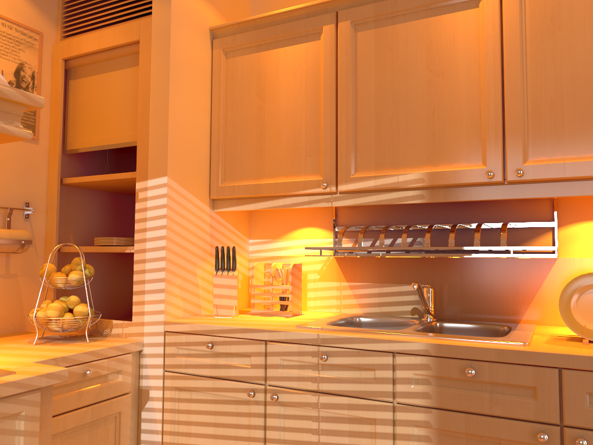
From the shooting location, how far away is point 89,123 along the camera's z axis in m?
2.33

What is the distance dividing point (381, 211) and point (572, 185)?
30.9 inches

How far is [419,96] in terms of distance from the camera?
6.08 ft

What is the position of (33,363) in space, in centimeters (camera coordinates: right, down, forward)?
(-80, 43, 156)

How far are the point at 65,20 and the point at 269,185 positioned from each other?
4.18ft

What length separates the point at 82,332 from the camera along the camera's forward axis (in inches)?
85.4

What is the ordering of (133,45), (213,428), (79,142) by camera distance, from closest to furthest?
1. (213,428)
2. (133,45)
3. (79,142)

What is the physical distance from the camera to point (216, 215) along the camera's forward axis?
229cm

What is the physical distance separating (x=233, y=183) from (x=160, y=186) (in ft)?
1.05

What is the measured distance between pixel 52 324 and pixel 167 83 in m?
1.02

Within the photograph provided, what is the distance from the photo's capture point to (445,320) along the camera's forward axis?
1962mm

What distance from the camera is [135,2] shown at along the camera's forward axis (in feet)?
9.18

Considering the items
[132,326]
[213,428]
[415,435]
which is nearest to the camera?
[415,435]

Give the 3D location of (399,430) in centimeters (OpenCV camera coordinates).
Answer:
(31, 62, 154)

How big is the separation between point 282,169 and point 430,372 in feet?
3.24

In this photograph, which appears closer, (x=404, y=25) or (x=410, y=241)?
(x=404, y=25)

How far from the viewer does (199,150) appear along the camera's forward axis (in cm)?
219

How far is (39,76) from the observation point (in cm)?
230

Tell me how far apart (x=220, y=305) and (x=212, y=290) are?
13cm

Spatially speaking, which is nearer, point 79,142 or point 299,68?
point 299,68

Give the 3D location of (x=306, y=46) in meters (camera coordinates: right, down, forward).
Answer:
(0.04, -0.71, 2.08)

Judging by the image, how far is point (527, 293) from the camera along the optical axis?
6.38 ft

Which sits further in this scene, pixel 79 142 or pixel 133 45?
pixel 79 142
